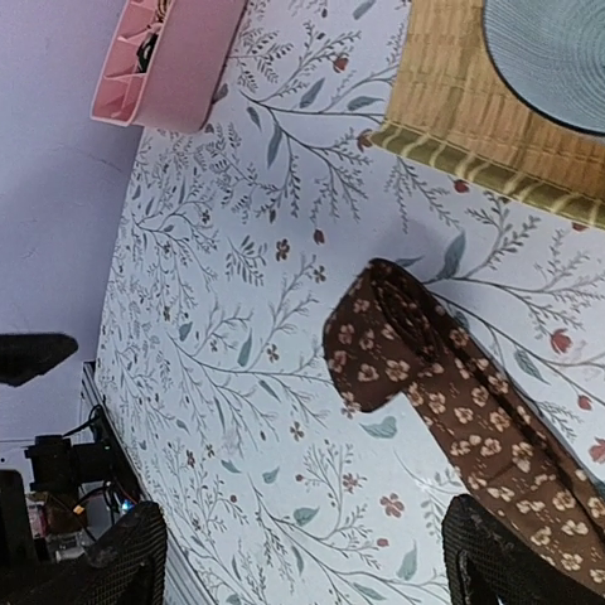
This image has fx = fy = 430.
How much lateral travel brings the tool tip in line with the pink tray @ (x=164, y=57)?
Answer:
left: 130 millimeters
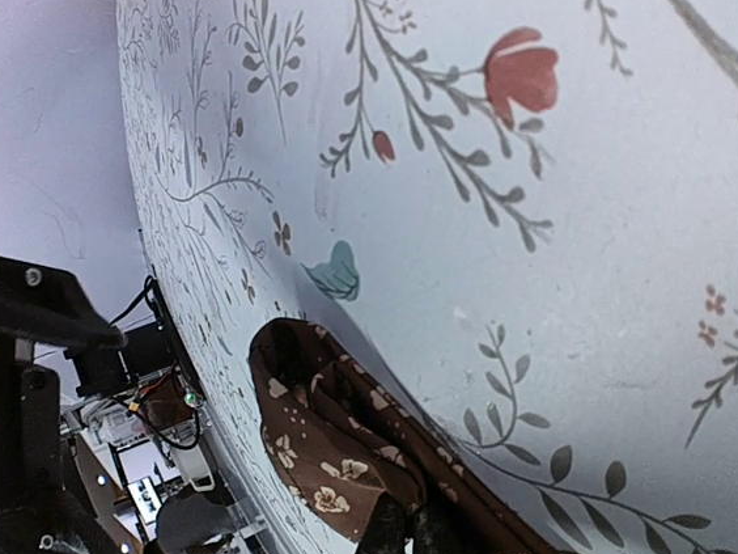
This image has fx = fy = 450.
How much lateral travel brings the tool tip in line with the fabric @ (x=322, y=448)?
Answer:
left: 19 millimeters
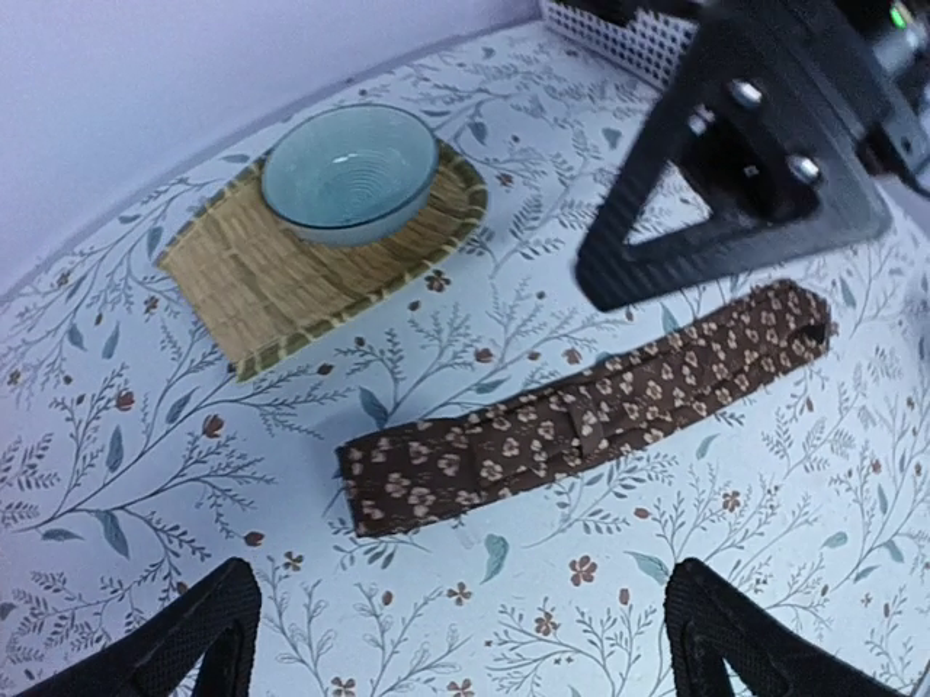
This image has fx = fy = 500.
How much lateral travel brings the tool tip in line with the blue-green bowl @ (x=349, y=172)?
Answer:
left: 79 millimeters
